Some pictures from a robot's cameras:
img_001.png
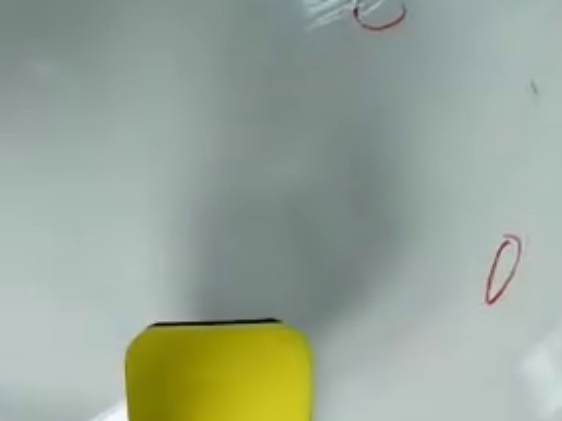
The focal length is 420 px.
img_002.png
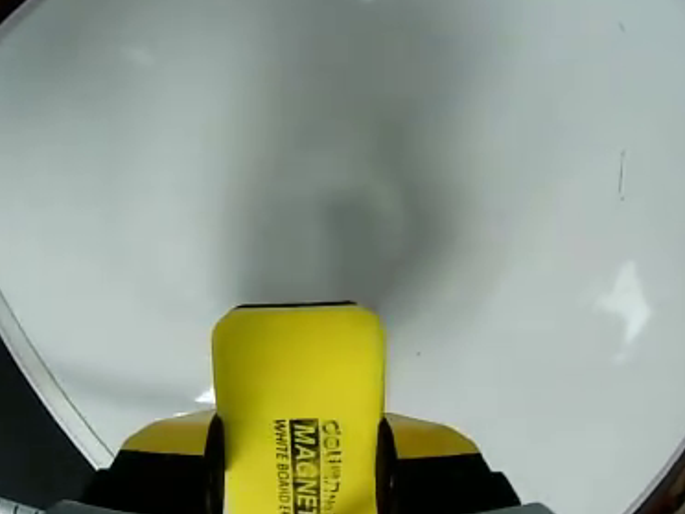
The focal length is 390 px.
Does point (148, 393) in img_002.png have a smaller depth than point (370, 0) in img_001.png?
yes
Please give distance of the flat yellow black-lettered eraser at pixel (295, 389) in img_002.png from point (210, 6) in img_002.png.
18.5 cm
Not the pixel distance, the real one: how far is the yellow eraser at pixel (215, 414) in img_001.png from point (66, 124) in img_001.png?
15.6 cm
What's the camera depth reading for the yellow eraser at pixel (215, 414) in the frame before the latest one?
8.8 cm
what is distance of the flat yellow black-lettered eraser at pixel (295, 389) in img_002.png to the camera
9.5 cm
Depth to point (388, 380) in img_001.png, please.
18.7 cm
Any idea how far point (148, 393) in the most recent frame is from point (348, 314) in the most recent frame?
12.4 cm
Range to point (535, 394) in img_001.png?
20.0 cm
